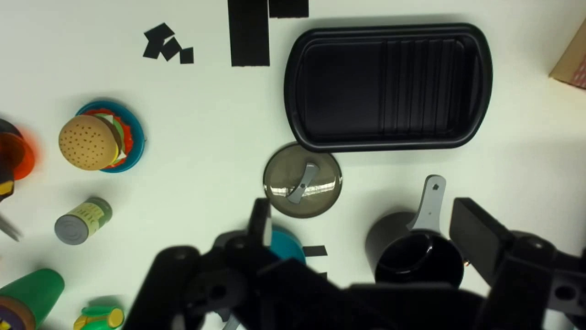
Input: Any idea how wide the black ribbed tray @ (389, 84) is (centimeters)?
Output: Roughly 14.9 cm.
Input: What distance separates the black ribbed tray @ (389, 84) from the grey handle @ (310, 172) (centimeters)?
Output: About 15.7 cm.
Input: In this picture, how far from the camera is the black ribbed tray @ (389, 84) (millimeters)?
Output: 435 mm or so.
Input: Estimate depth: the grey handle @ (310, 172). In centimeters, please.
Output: It's about 46.9 cm away.
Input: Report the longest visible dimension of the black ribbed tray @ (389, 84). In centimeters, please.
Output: 25.5 cm, roughly.
